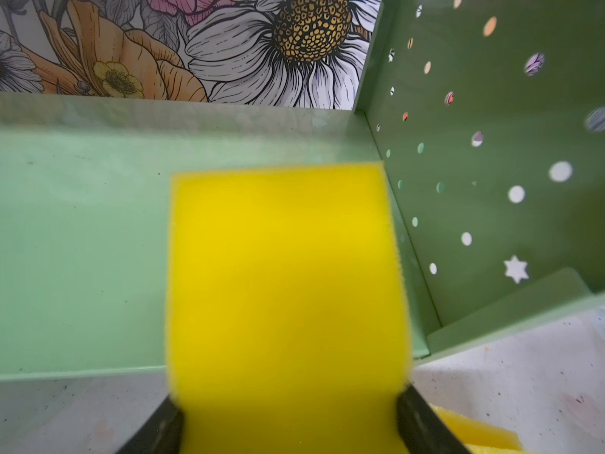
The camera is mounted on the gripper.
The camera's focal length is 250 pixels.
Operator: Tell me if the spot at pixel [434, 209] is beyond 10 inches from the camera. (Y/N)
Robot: N
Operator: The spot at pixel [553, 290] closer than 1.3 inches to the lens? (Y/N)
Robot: N
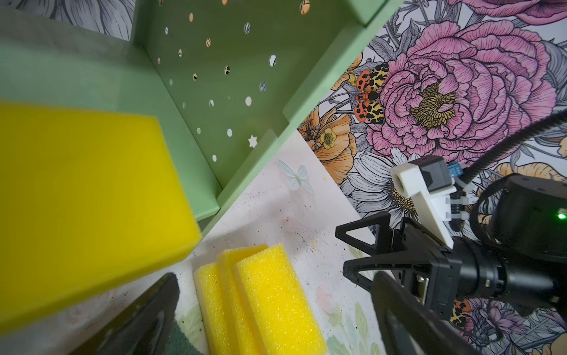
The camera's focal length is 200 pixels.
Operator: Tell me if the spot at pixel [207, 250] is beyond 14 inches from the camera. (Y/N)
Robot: N
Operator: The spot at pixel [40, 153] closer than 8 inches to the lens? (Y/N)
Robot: Y
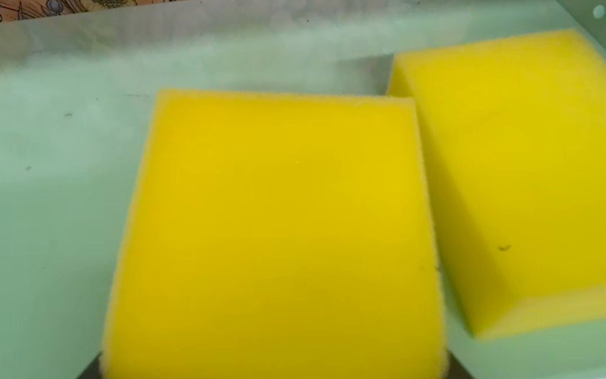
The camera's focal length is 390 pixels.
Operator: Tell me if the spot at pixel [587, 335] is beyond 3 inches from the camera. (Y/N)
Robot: Y
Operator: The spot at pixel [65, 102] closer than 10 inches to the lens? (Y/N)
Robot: Y
